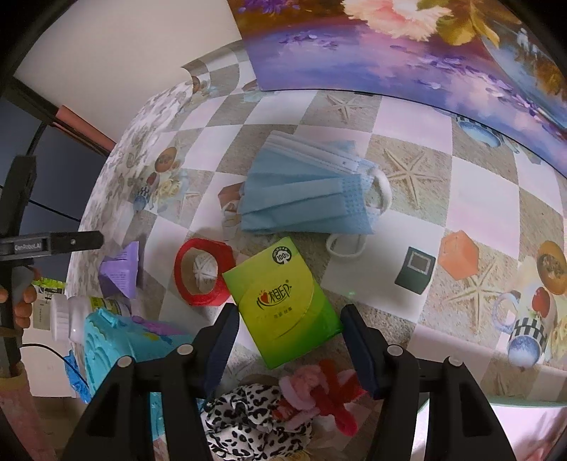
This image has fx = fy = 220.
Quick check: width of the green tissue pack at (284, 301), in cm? 4.5 centimetres
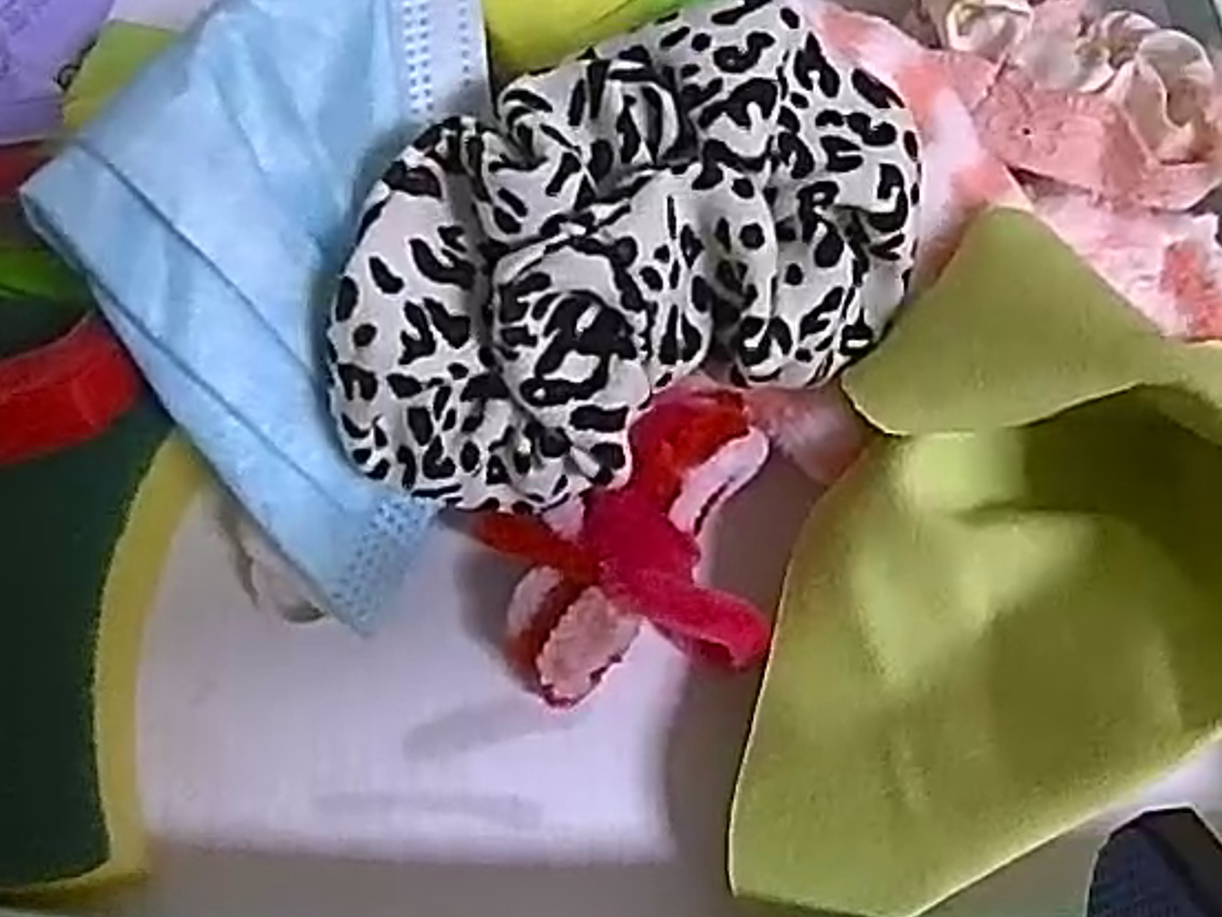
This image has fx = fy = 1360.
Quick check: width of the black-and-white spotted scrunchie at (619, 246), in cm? 5.1 centimetres
